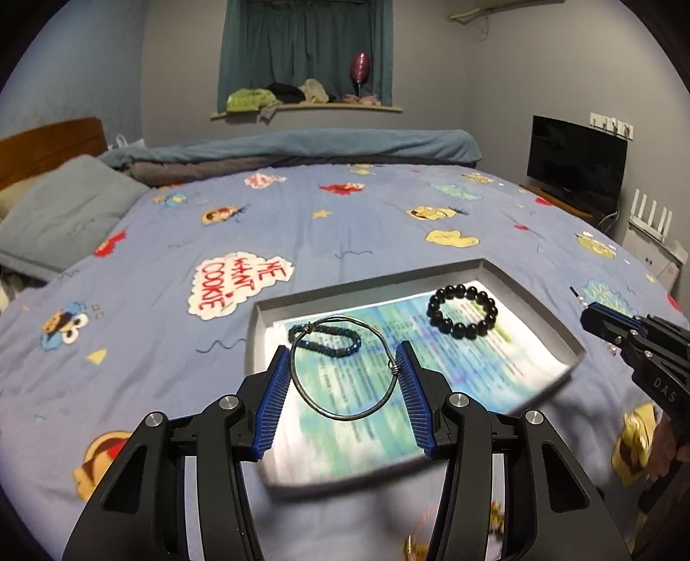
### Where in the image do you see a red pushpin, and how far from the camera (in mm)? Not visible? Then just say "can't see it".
can't see it

### How far back from the lens is the blue cartoon bedspread located at [173, 367], in mm? Not visible? Then just say "can't see it".
220

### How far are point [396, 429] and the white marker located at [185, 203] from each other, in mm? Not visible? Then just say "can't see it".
can't see it

### distance from camera to point [448, 286], in mm?
308

